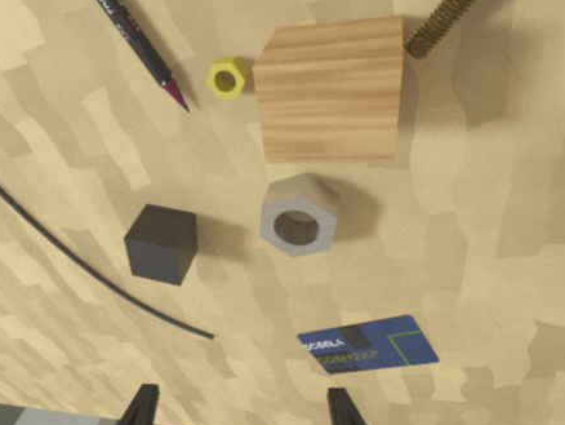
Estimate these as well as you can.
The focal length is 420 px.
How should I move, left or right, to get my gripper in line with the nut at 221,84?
Left.
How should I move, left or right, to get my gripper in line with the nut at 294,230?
Right.
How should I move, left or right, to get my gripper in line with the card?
Right.
